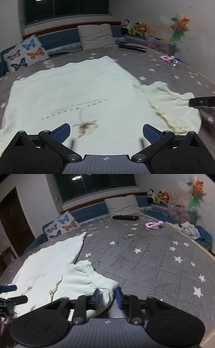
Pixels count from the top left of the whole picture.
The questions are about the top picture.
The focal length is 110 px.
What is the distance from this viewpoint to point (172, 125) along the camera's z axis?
0.578 ft

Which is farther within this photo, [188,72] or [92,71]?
[188,72]

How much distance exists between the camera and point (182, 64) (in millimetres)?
483

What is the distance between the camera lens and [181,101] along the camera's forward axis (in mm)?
236

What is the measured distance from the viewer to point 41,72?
36.6 centimetres

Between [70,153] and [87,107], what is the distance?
173mm

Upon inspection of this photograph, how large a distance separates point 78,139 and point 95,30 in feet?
6.137

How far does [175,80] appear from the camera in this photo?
33.2 cm

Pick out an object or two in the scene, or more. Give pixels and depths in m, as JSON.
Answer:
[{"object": "pale green T-shirt", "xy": [78, 88], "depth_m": 0.288}]

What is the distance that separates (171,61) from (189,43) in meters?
1.188

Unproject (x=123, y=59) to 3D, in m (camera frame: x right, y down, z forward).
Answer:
(0.066, -0.116, 0.464)

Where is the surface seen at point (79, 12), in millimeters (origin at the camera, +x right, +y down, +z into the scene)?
(-656, -1795, 2208)

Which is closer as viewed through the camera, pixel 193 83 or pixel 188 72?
pixel 193 83

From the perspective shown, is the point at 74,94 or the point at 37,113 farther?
the point at 74,94

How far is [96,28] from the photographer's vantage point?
1714 millimetres

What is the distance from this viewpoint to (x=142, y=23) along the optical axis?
5.897 feet

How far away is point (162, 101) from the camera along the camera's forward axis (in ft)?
0.776

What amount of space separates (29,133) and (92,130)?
12.8cm
